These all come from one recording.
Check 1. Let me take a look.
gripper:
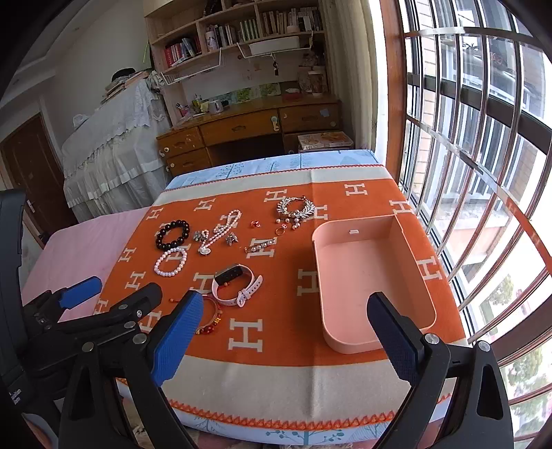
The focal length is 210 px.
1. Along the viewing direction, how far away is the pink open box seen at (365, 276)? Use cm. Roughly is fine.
28 centimeters
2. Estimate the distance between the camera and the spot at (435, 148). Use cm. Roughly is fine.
58 centimeters
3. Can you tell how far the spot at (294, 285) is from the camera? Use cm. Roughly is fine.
29 centimeters
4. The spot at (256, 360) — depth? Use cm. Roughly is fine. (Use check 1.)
22 centimeters
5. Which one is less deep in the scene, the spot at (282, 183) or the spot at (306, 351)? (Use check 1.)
The spot at (306, 351)
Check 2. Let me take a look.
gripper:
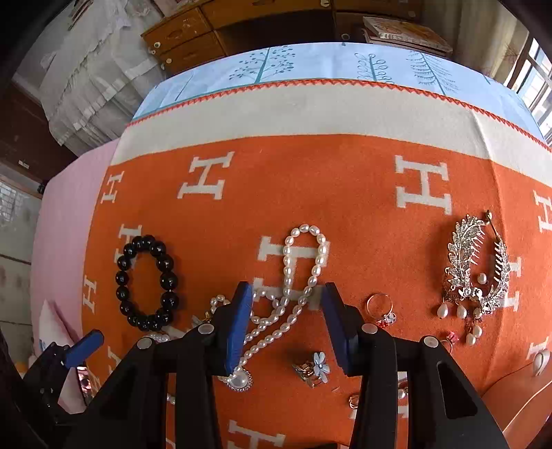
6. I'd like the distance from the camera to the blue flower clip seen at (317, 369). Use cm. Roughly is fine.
11 centimeters
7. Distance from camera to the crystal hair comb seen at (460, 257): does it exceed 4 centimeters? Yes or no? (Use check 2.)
Yes
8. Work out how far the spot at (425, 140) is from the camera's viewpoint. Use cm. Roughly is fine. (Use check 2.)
13 centimeters
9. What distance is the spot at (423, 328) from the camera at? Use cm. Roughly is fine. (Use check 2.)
11 centimeters
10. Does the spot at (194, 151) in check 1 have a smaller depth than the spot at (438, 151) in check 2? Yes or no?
No
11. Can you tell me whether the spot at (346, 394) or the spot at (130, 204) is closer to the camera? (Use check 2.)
The spot at (346, 394)
